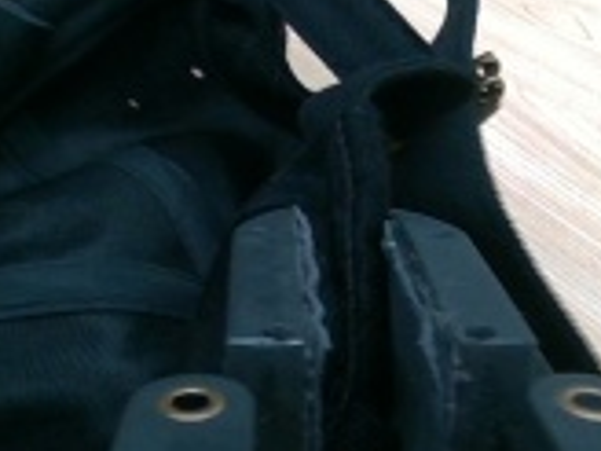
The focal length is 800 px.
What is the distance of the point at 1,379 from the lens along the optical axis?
16.9 centimetres

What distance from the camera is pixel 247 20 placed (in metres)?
0.210

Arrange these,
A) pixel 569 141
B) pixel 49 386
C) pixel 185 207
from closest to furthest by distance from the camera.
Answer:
pixel 49 386 < pixel 185 207 < pixel 569 141

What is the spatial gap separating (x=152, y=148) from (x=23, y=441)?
0.086 m

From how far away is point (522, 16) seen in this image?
1.065 feet

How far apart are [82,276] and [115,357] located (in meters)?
0.023

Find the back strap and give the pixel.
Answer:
(452, 100)

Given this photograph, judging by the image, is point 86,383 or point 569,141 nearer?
point 86,383

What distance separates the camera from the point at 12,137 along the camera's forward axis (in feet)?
0.723

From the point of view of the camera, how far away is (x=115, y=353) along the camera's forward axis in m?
0.172

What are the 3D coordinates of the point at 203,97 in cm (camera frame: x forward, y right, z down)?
(22.4, -2.7, -3.6)

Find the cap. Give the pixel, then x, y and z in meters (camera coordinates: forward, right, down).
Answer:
(9, 265), at (0.191, -0.071, 0.010)

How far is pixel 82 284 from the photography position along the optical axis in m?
0.183

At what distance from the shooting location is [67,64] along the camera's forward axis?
0.223 meters

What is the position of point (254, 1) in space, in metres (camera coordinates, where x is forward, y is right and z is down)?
(0.205, -0.012, -0.057)

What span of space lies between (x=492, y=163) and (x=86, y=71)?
5.13 inches

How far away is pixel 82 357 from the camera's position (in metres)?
0.171
